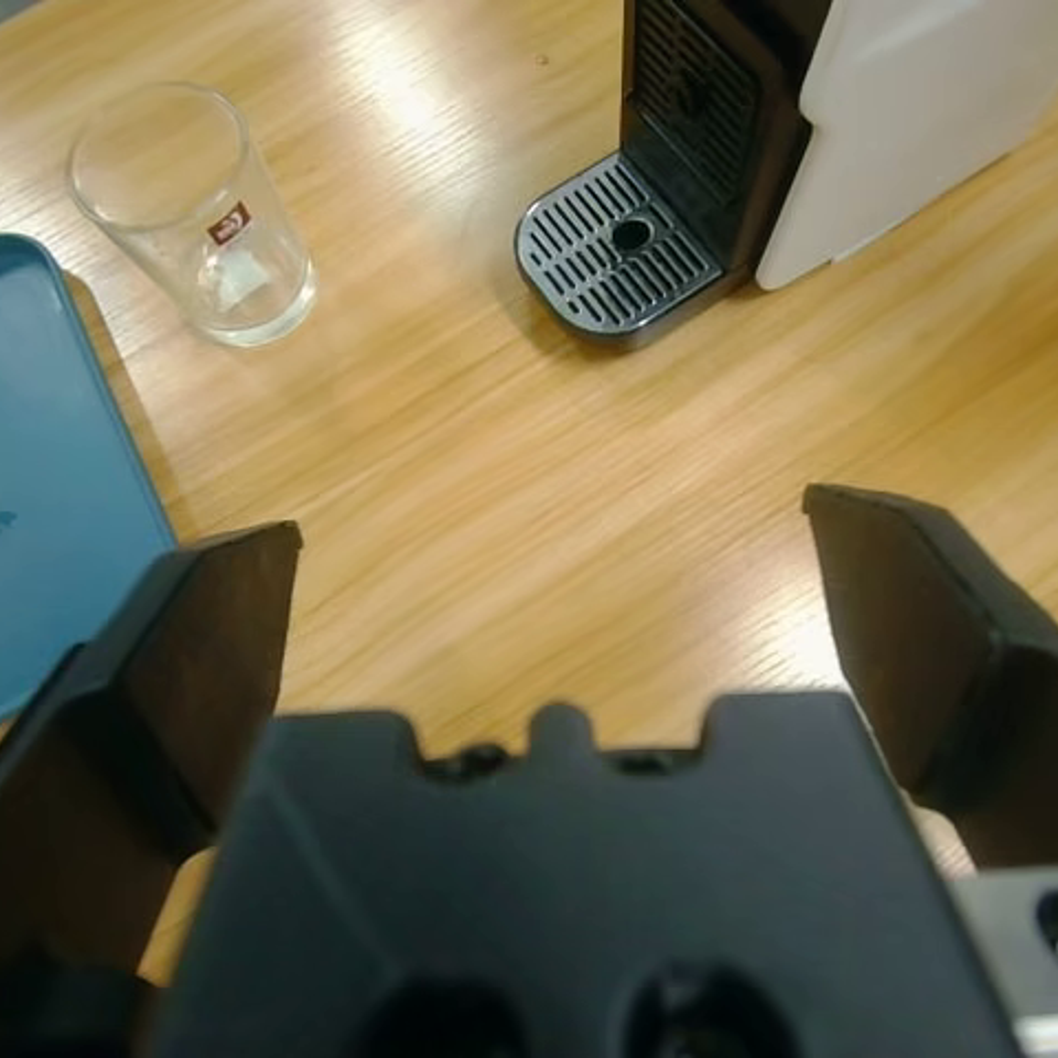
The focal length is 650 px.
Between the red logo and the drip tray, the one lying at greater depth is the drip tray.
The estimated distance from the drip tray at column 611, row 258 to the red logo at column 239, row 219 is 159 millimeters.
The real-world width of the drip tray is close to 73 millimeters.
